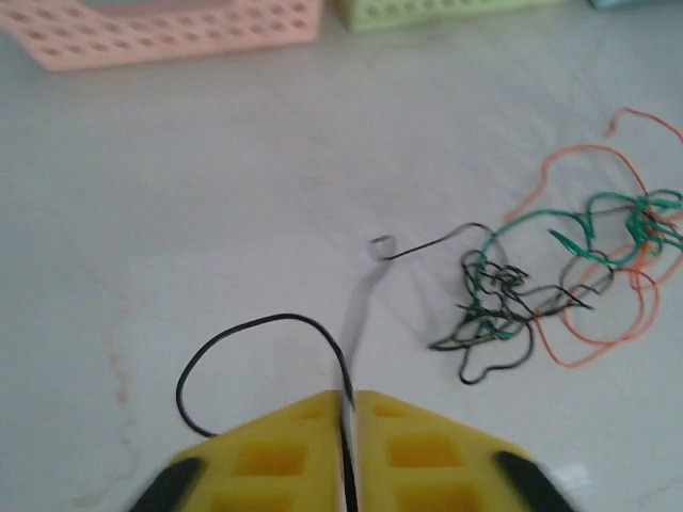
Of the surface at x=174, y=381 and the surface at x=305, y=59, the camera is closer to the surface at x=174, y=381.
Of the surface at x=638, y=86 and the surface at x=285, y=414, the lower depth value goes to the surface at x=285, y=414.
In the real scene, the surface at x=591, y=272 and the surface at x=174, y=381 are separated by 11.5 in, point to point.
